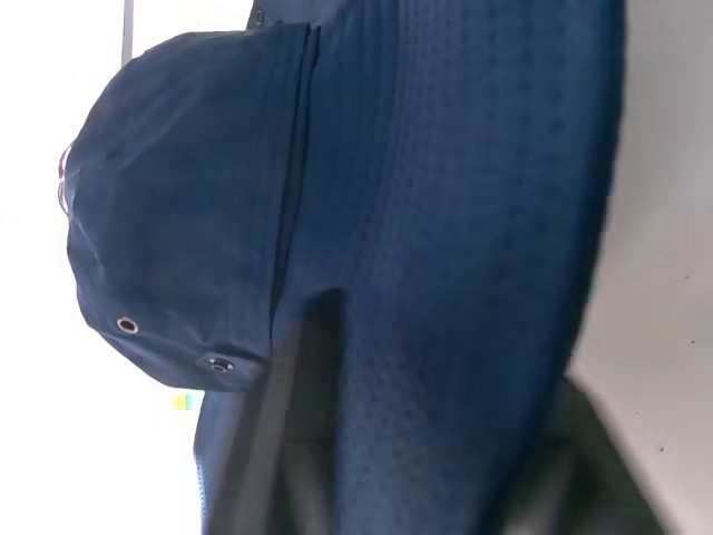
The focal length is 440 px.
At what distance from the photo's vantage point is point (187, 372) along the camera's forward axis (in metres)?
0.15

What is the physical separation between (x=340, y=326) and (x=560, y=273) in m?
0.04

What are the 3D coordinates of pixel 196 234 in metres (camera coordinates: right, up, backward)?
(-0.047, 0.010, -0.130)

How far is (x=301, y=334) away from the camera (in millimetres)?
73

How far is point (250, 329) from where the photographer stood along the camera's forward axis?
0.13 meters

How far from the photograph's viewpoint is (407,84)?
0.09m

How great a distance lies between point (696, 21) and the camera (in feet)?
0.42

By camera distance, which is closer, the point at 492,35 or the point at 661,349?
the point at 492,35

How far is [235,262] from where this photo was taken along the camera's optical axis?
0.13m

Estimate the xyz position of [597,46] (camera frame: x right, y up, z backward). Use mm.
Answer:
(35, 33, -63)

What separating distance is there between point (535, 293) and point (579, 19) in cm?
4.2

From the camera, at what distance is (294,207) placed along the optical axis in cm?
11.9

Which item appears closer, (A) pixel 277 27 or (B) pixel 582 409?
(B) pixel 582 409

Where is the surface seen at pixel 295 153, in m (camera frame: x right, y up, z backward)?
(-0.016, 0.031, -0.118)

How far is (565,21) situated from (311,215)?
0.227 feet

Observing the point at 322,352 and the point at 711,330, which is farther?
the point at 711,330

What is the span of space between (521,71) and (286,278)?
7.5cm

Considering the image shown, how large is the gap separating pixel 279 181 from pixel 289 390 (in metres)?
0.07

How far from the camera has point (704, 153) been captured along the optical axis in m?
0.13

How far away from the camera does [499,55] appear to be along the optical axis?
0.07 meters

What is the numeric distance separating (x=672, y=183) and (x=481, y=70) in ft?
0.32
